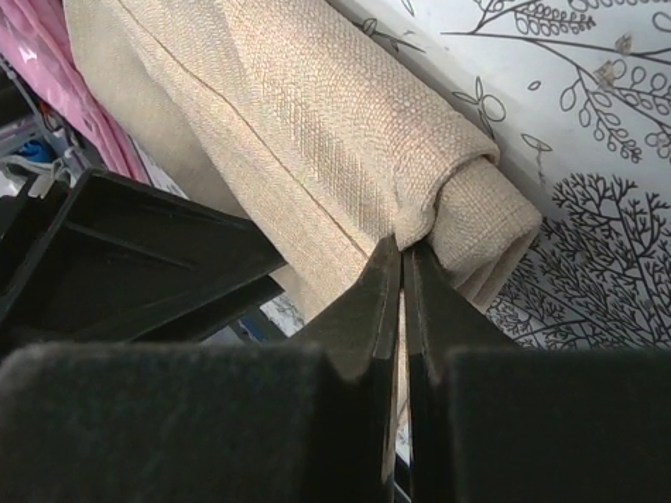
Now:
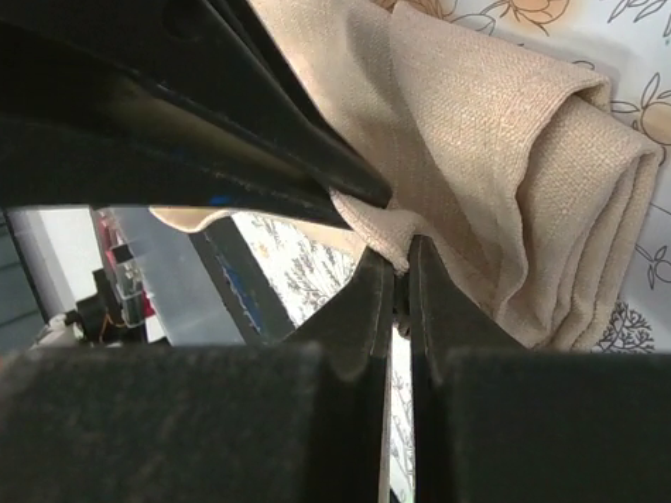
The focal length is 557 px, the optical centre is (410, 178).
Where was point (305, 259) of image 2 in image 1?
hidden
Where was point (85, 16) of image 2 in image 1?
out of view
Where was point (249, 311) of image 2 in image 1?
hidden
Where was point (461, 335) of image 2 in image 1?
on the gripper
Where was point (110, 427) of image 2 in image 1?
on the gripper
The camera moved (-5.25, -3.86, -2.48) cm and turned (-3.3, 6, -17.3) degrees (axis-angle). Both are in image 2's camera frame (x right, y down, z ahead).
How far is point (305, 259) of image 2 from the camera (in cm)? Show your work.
Same point in image 1: hidden, so can't triangulate
Depth ≈ 30.7 cm
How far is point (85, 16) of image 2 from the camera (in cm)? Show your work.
Same point in image 1: out of view, so can't triangulate
Depth ≈ 8.1 cm
